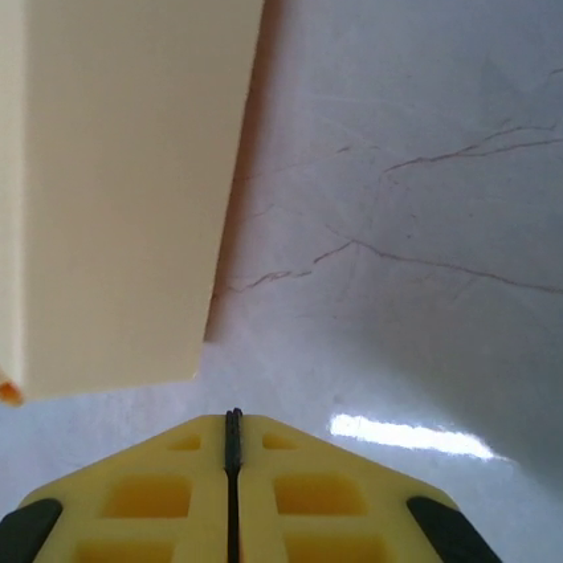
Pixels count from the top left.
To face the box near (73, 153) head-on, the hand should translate 2.7 cm to the left and 4.8 cm up.
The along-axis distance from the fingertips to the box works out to 1.9 cm.
